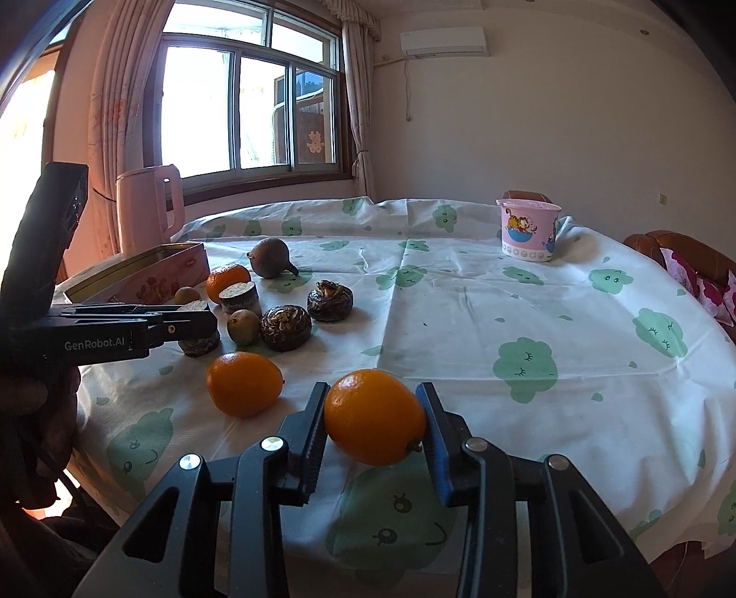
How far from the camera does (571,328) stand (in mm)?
191

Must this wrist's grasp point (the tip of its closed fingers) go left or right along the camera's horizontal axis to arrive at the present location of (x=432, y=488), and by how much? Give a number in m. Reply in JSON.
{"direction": "right", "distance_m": 0.022}

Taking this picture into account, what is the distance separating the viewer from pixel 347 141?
84.82 inches

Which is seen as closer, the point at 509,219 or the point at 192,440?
the point at 192,440

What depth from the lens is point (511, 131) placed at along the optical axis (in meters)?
1.790

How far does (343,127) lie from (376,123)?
402mm

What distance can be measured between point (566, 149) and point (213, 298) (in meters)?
2.648

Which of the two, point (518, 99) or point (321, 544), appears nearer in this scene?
point (321, 544)

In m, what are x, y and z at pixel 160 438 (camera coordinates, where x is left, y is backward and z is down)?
(0.111, -0.108, 0.064)

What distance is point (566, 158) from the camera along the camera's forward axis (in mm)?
1664

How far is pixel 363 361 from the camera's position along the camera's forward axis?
0.166 m

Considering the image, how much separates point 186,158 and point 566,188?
2.742 meters

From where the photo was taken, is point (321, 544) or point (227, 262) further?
point (227, 262)

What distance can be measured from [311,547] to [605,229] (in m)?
2.779

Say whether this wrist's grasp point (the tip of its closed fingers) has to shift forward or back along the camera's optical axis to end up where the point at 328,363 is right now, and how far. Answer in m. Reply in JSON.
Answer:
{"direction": "forward", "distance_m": 0.039}

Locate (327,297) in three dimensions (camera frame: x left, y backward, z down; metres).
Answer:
(0.033, -0.213, -0.014)

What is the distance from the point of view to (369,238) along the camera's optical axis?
0.462 m

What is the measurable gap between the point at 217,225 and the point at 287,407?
56.2cm

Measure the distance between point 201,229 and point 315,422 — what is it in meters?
0.629

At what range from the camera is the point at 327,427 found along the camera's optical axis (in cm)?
9.3

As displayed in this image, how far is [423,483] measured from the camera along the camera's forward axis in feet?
0.313

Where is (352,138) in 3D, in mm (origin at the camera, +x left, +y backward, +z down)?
(171, -2152, -1591)

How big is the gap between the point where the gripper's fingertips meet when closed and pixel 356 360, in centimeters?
4.2

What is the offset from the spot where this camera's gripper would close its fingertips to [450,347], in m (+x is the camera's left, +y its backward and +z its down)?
(-0.051, -0.051, -0.016)

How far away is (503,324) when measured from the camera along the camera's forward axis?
0.205m

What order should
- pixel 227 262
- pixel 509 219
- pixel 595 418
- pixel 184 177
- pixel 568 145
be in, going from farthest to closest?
pixel 568 145
pixel 184 177
pixel 227 262
pixel 509 219
pixel 595 418

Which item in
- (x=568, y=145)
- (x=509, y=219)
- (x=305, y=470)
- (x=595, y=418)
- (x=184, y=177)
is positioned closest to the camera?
(x=305, y=470)
